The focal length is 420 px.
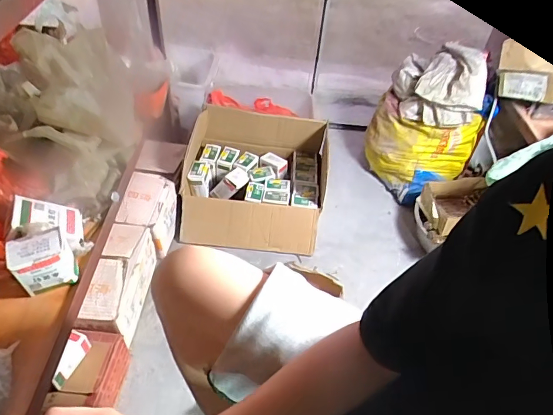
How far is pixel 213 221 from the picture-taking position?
1.126m

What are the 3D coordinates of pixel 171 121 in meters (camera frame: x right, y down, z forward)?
(-0.288, -0.235, 1.163)

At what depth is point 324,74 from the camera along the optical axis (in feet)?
4.945

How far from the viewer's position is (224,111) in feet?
3.774

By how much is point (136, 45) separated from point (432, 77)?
27.94 inches

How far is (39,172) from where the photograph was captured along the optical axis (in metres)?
0.721

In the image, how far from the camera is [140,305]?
0.974m

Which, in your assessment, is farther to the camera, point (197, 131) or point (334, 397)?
point (197, 131)

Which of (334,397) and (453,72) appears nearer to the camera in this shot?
(334,397)

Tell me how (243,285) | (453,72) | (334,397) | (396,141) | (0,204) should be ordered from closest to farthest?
(334,397) < (243,285) < (0,204) < (453,72) < (396,141)

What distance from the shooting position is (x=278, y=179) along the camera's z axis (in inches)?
46.72

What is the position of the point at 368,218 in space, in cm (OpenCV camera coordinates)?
(26.3, 3.1, 121.5)

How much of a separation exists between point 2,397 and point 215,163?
80.5 cm

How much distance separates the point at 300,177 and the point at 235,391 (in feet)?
2.589

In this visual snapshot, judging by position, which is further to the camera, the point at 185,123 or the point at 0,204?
the point at 185,123

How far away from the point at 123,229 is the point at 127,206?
6.8 centimetres

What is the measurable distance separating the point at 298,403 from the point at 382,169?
0.984 m

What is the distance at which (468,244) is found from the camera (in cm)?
34.2

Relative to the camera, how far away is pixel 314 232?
112.2 cm

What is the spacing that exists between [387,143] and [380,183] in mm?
144

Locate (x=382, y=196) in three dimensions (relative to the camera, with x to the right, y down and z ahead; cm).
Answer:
(32.0, -3.3, 127.7)

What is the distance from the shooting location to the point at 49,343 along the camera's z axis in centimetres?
61.1

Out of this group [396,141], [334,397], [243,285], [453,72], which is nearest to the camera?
[334,397]
